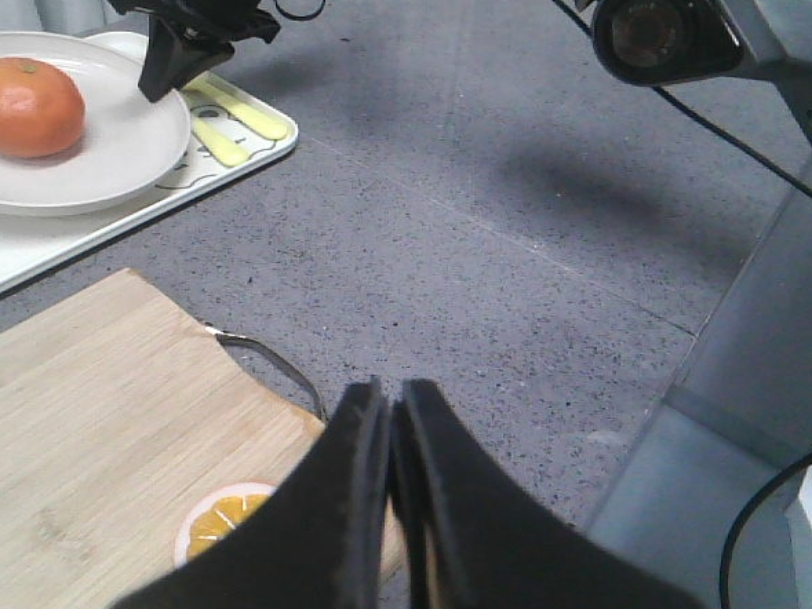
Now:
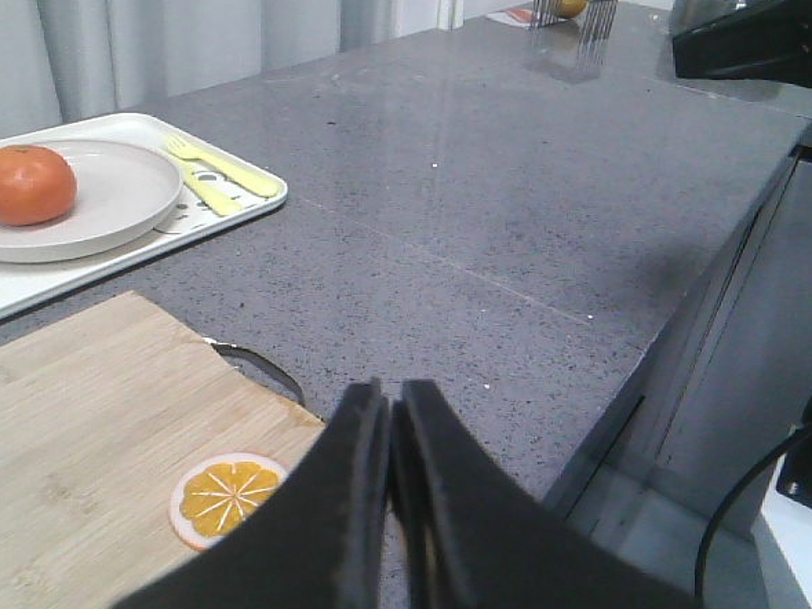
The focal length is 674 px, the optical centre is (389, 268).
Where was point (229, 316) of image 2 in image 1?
[236, 294]
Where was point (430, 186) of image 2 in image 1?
[457, 123]
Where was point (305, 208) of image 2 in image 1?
[318, 153]
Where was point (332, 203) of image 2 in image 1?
[348, 146]
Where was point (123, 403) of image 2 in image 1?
[120, 415]
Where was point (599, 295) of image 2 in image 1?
[646, 264]
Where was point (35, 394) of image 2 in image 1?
[23, 405]
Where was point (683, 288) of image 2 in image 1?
[740, 255]
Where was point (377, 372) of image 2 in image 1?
[400, 366]
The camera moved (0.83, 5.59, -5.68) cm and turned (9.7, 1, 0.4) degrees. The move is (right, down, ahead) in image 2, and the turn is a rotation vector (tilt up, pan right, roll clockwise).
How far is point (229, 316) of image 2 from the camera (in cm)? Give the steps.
In image 1: (236, 294)
Lens distortion: small
Without the rotation = (236, 294) rotated by (-9.7, -1, -0.4) degrees = (221, 412)
Disparity in y = 412 - 316 = 96 px
Pixels from centre = 412 - 268 = 144 px
Depth = (focal length * move down - pixels from centre * move ahead) / disparity = (674 * 5.59 - 144 * (-5.68)) / 96 = (3767.66 - (-817.92)) / 96 = 4585.58 / 96 = 47.8 cm
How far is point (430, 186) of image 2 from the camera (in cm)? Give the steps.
In image 1: (457, 123)
Lens distortion: small
Without the rotation = (457, 123) rotated by (-9.7, -1, -0.4) degrees = (443, 239)
Disparity in y = 239 - 186 = 53 px
Pixels from centre = 239 - 268 = -29 px
Depth = (focal length * move down - pixels from centre * move ahead) / disparity = (674 * 5.59 - (-29) * (-5.68)) / 53 = (3767.66 - 164.72) / 53 = 3602.94 / 53 = 68.0 cm
